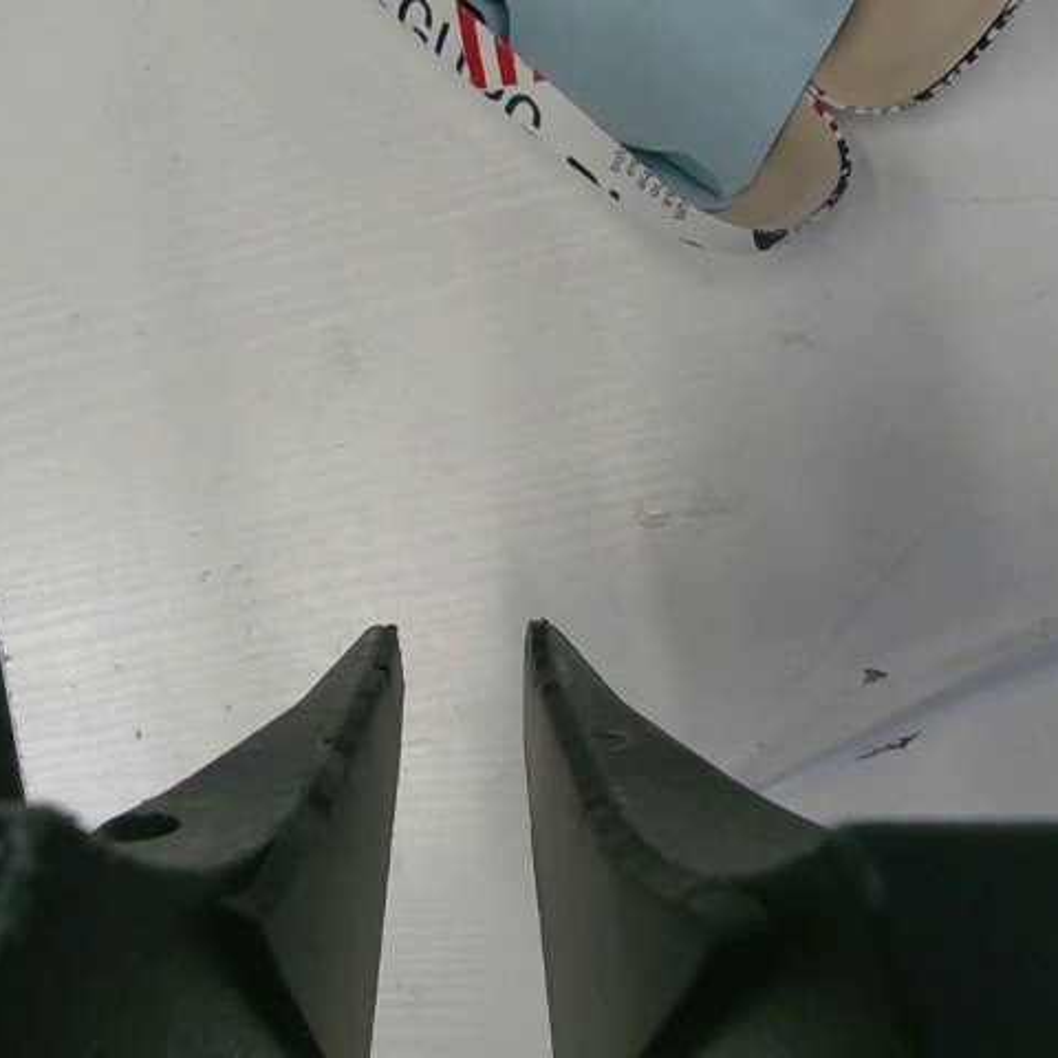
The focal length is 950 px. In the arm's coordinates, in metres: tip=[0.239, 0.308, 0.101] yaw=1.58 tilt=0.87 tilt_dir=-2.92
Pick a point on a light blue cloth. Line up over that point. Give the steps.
Light blue cloth: pixel (684, 71)
Going straight down, the gripper lands at: (544, 612)
Gap right in the image ≈ 0.034 m
Gap up in the image ≈ 0.118 m
Image right, in the arm's axes = (cos(yaw), sin(yaw)) = (cos(1.58), sin(1.58)) = (-0.009, 1.000)
Image up, in the arm's axes = (-sin(yaw), cos(yaw)) = (-1.000, -0.009)
Move = gap right × image right + gap up × image up = 0.034 × (-0.009, 1.000) + 0.118 × (-1.000, -0.009) = (-0.118, 0.033) m
Goal = tip + move = (0.239, 0.308) + (-0.118, 0.033) = (0.121, 0.341) m
Distance to move = √((-0.118)² + 0.033²) = 0.123 m
Already lined up (within 0.02 m)? 0.123 ≥ 0.02, so no
